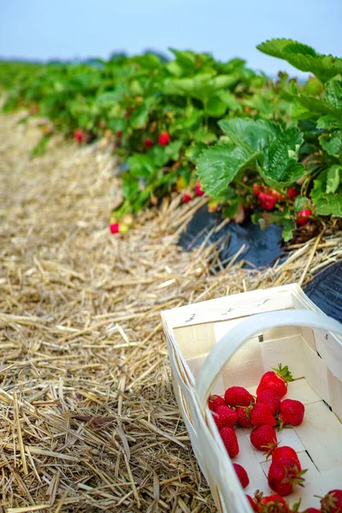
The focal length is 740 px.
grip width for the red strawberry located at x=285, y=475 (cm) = 3.6
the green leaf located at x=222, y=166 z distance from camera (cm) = 93.6
